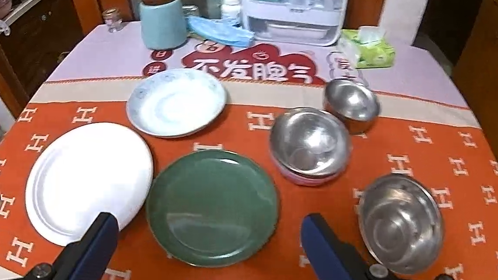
(1) What's nearer the camera in this picture, the green plate @ (213,208) or the blue-patterned plate @ (177,102)?
Solution: green plate
(2) From the camera, how far is the blue face mask @ (220,29)? Measure in cm. Digits only.
Solution: 61.3
(3) From where the camera stands, is the small steel bowl @ (352,104) or the large steel bowl @ (400,222) closer?
Solution: large steel bowl
(4) To pick up the green plate @ (213,208), how wide is it across? Measure in cm. Digits only.
Solution: 17.8
(5) How far does the green tissue pack @ (370,50) lie from the point of view of this shot? Measure in cm. Digits only.
Solution: 52.8
(6) how far apart the small steel bowl @ (352,104) and the large steel bowl @ (400,222)
Measure in cm. Digits only.
Solution: 22.8
